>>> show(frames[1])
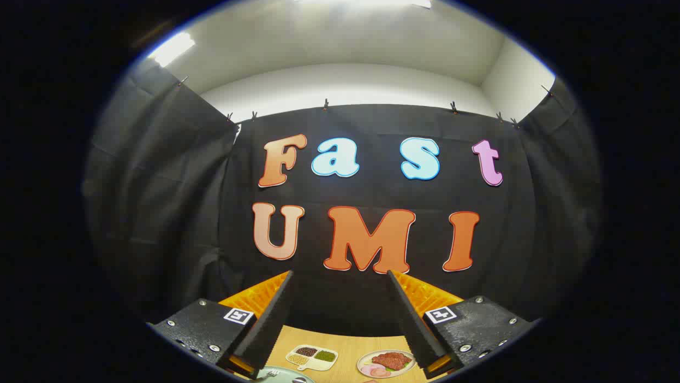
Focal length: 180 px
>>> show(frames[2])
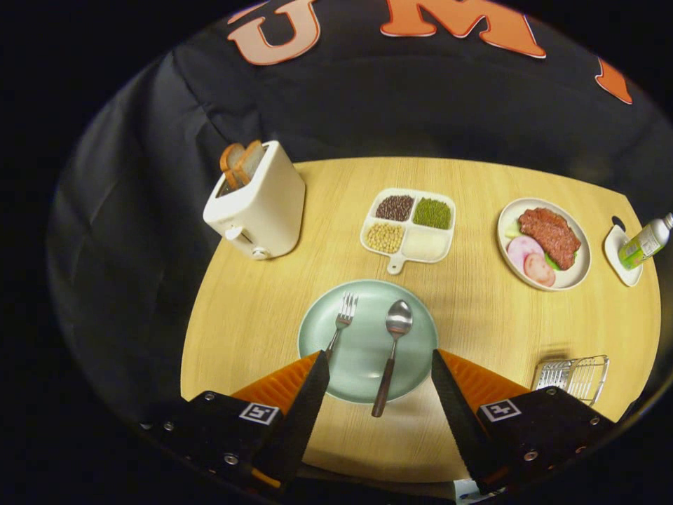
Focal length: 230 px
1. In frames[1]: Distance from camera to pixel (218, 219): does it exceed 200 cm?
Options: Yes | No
No
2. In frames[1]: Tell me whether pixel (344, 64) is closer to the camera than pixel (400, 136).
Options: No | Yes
No
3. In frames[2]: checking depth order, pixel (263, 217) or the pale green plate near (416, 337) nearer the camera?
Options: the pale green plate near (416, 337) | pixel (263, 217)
the pale green plate near (416, 337)
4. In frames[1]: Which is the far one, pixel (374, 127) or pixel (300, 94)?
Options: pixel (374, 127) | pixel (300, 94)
pixel (300, 94)
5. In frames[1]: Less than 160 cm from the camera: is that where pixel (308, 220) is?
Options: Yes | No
Yes
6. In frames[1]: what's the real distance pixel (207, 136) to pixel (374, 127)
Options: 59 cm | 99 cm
99 cm
